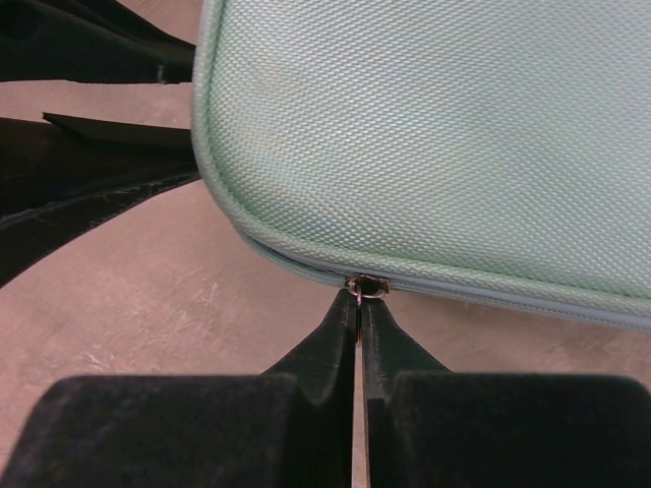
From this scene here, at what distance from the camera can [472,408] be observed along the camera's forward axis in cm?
3.2

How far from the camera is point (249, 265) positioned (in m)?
0.23

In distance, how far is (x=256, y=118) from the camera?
0.440 feet

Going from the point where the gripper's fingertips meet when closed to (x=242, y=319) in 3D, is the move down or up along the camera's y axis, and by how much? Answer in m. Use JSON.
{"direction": "down", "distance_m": 0.021}

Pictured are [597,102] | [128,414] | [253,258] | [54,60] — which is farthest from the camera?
[253,258]

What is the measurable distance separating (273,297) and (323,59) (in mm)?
125

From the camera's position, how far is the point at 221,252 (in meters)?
0.23

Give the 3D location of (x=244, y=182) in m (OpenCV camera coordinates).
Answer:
(-0.023, -0.018, 0.132)

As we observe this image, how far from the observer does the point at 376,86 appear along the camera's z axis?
13.1 centimetres

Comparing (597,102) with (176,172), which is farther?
(176,172)

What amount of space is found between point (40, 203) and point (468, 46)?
12.5 centimetres

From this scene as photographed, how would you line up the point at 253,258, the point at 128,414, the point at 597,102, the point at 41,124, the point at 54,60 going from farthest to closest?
the point at 253,258 → the point at 41,124 → the point at 597,102 → the point at 54,60 → the point at 128,414

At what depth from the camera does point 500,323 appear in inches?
7.99

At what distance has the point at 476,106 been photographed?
128 millimetres

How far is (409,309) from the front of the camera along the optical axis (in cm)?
21.2

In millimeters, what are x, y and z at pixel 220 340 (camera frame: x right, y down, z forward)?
(-53, 49, 229)

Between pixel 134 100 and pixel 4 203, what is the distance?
15.2 cm

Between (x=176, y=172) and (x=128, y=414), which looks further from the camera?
(x=176, y=172)

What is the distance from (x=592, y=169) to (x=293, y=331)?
0.15 meters

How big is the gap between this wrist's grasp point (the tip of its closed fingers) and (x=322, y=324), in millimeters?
43

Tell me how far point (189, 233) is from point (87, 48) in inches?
5.18

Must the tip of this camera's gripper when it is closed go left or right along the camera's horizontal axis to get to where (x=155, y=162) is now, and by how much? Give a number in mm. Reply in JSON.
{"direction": "left", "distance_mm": 65}

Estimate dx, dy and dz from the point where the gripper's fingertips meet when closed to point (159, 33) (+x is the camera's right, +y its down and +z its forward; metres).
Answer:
(-0.066, -0.087, 0.001)

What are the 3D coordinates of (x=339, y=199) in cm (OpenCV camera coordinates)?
(0.4, -1.3, 12.8)

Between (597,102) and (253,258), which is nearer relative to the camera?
(597,102)

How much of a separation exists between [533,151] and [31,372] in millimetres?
270

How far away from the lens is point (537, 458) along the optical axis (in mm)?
29
